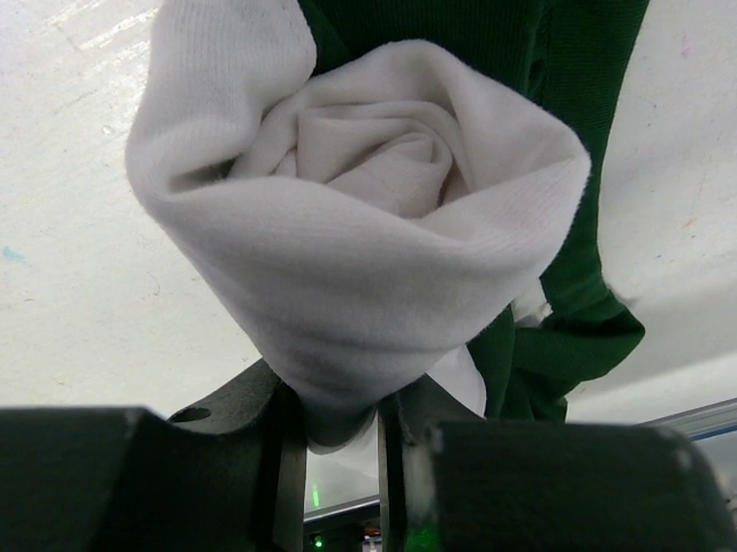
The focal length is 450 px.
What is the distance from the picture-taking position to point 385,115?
95 mm

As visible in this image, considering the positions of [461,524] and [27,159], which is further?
[27,159]

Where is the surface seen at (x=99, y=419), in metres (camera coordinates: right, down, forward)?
(-0.021, 0.011, 0.036)

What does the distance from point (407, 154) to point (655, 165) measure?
0.096m

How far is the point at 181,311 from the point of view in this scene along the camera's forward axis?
0.165 meters

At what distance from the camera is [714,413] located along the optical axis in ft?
1.175

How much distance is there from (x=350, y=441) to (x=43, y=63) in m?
0.111

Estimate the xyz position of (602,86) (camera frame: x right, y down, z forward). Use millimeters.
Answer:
(60, -49, 113)

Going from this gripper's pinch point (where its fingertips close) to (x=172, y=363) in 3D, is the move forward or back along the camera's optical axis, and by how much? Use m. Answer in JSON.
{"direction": "forward", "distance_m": 0.043}

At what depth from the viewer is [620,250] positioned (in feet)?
0.573

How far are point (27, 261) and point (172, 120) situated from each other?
0.099 metres

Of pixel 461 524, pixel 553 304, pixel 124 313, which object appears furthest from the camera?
pixel 553 304

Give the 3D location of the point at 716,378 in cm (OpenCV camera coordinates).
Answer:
(23.8, 6.8, 30.3)

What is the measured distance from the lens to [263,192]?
0.068m

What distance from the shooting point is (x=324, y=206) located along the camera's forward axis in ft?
0.221

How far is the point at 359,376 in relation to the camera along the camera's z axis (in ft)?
0.280

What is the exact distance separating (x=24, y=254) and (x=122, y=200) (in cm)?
3.9

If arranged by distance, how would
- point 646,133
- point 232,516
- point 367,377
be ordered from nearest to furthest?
point 232,516 < point 367,377 < point 646,133

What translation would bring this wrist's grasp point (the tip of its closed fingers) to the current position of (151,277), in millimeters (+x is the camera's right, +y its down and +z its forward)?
(-66, -18, 0)

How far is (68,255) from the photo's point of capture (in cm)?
13.6

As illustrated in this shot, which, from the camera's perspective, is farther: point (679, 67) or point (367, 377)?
point (679, 67)

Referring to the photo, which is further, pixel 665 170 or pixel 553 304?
pixel 553 304

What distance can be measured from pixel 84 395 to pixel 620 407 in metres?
0.334

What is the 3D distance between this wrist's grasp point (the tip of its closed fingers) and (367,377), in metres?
0.064

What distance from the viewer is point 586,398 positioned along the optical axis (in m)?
0.296

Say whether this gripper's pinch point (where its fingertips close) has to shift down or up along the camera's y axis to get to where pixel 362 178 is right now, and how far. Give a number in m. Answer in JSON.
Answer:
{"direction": "up", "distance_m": 0.039}

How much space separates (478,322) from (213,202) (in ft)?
0.162
